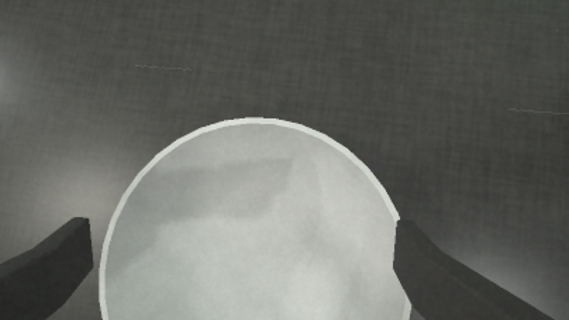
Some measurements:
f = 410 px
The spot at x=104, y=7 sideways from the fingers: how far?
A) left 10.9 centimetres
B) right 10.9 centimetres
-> A
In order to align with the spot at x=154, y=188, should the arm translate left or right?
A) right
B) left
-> B
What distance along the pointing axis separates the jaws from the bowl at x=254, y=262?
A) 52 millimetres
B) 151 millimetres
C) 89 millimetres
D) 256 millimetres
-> C
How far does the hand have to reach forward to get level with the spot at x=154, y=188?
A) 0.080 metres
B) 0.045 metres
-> A
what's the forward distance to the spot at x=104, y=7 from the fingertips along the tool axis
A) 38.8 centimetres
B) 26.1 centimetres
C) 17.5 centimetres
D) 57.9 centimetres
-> C
